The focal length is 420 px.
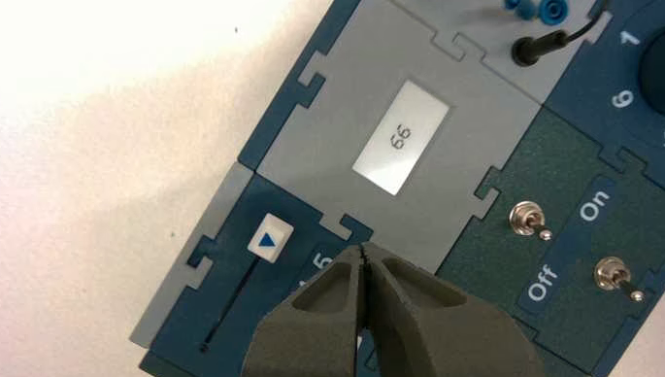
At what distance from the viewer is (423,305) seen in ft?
0.30

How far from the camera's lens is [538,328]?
21.0 cm

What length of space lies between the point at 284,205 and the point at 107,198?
0.490 ft

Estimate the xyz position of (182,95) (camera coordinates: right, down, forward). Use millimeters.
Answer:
(-97, -60, 274)

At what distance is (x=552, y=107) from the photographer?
0.20 meters

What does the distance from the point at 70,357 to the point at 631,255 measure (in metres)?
0.35

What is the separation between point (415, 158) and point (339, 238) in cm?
5.2

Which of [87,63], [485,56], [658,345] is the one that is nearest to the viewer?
[485,56]

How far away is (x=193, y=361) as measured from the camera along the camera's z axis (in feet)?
0.66

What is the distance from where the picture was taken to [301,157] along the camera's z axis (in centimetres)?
19.6

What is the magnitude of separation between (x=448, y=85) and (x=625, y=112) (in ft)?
0.29

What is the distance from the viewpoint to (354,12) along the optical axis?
0.627 ft

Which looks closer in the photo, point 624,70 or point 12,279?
point 624,70

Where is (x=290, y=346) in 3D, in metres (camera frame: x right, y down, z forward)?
(-0.007, 0.028, 0.074)

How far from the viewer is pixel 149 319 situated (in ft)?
0.65

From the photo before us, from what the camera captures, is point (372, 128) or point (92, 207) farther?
point (92, 207)

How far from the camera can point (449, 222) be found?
0.20m

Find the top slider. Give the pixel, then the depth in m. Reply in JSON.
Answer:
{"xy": [269, 237], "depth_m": 0.183}
